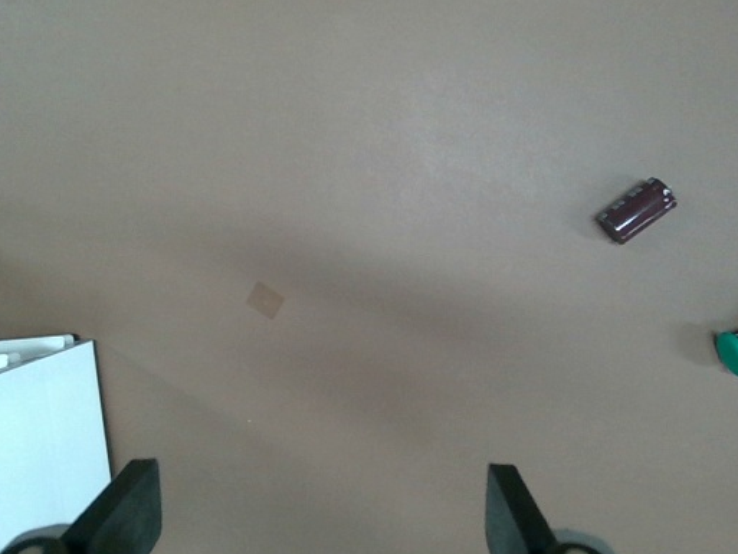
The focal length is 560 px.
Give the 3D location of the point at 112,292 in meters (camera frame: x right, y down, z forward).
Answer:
(-0.240, 0.015, 0.519)

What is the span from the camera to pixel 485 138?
1.518 feet

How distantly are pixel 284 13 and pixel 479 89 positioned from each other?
0.582 ft

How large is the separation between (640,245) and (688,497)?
22.6 centimetres

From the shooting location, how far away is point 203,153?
0.491 meters

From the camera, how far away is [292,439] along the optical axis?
0.518 m

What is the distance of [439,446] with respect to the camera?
0.503 meters

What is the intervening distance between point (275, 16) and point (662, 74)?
320 millimetres

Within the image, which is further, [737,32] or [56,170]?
[56,170]

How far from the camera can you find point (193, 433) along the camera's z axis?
528 mm

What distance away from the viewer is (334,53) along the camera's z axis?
467 millimetres

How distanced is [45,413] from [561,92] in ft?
1.642

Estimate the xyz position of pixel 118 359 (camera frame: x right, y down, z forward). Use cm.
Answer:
(-23.8, 7.8, 52.7)

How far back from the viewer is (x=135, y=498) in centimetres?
13.5

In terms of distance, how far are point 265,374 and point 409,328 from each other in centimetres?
14.0

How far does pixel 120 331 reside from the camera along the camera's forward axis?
1.716ft

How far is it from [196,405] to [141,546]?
40.3 centimetres

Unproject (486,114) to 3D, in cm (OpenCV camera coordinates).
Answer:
(9.8, -13.5, 46.0)

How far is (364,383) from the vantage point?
0.503 meters

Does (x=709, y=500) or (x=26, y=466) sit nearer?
(x=26, y=466)

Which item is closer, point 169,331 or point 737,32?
point 737,32
